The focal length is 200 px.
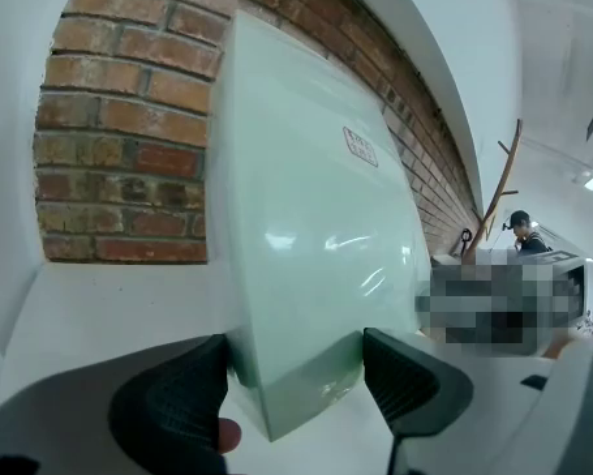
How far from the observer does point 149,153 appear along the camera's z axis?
258 mm

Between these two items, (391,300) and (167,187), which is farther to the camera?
(167,187)

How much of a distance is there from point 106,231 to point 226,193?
36.0 centimetres

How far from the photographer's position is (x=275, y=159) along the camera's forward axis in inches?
3.43

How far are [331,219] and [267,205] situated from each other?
3.6 cm

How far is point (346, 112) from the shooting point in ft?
0.430

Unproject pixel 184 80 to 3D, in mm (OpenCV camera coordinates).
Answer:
(-172, -246, 234)

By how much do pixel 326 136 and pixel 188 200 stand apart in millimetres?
308

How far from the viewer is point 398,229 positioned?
133 millimetres

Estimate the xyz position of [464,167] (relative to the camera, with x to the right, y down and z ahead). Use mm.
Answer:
(1139, -473, 1071)

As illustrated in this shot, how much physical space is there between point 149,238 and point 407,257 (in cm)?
40.1

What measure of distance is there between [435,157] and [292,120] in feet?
3.352

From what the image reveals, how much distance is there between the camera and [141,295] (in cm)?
26.5

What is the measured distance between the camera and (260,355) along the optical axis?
62mm

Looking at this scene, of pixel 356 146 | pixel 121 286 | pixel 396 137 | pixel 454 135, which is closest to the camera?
pixel 356 146

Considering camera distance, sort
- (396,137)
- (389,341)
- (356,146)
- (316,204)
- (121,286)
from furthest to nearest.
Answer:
(396,137) > (121,286) > (356,146) > (316,204) > (389,341)

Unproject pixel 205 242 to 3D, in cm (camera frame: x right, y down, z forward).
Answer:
(-19.0, 0.9, 38.9)

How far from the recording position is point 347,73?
14.75 inches

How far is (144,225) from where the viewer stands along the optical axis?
0.302 metres

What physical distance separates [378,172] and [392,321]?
10.2cm

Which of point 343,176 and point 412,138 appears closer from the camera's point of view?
point 343,176

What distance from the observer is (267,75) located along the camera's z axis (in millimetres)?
100

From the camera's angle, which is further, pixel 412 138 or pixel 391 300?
pixel 412 138
